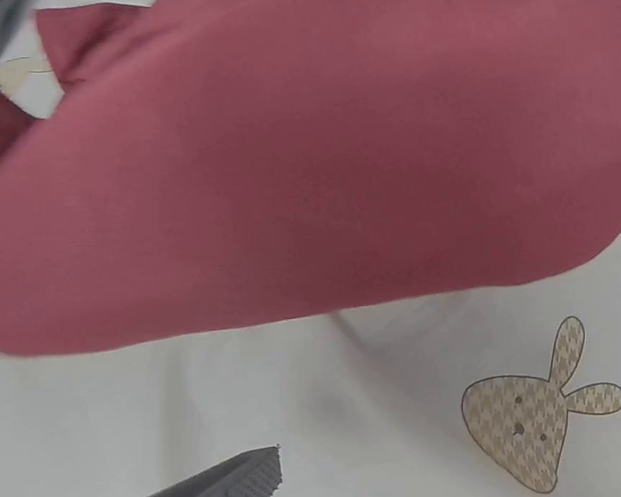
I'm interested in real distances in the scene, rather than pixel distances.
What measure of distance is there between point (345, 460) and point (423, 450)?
33mm

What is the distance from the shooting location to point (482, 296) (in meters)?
0.157

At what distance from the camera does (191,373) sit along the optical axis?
0.163m

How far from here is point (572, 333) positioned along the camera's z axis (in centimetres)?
14.5

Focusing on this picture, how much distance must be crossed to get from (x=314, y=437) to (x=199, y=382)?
5.4 cm

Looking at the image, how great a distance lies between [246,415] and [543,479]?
13.5 centimetres

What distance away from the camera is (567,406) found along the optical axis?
135mm

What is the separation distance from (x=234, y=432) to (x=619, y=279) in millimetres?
201

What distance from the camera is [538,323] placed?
0.149 meters

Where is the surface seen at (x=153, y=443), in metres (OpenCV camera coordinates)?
(-0.074, 0.082, 0.157)

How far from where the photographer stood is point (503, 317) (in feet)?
0.502

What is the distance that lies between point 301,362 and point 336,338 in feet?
0.058

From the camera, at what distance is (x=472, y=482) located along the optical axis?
130 mm

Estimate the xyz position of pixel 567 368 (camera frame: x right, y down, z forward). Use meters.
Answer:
(0.116, 0.057, 0.140)

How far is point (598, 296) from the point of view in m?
0.147

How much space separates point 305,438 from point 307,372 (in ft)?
0.090

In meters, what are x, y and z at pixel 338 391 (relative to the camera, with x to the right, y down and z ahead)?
(0.009, 0.058, 0.149)

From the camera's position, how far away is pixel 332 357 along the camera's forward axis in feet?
0.501
